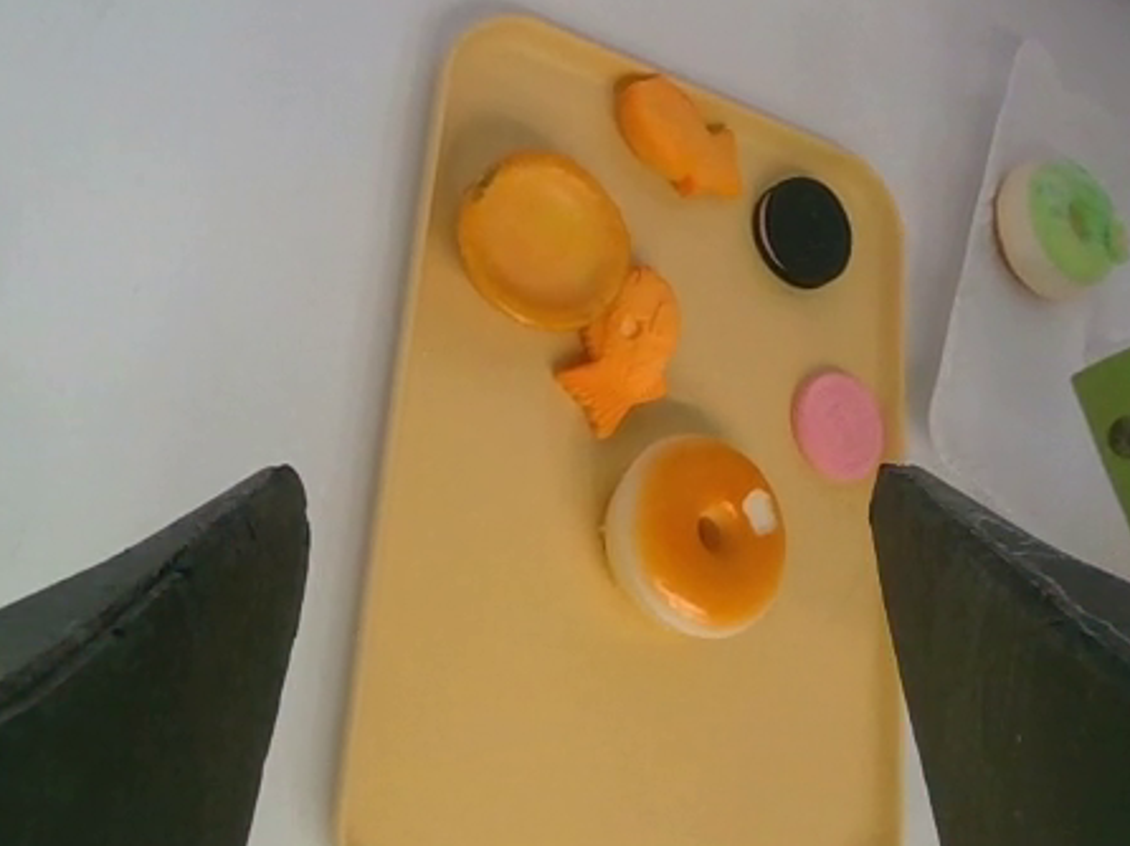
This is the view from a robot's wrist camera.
The pink round seen at x=837, y=421 would fall on which page of a book spread, right or left, if the image is printed as-is? Right
Would the pink round seen at x=837, y=421 sit on the left once the photo is rotated through 180 degrees? Yes
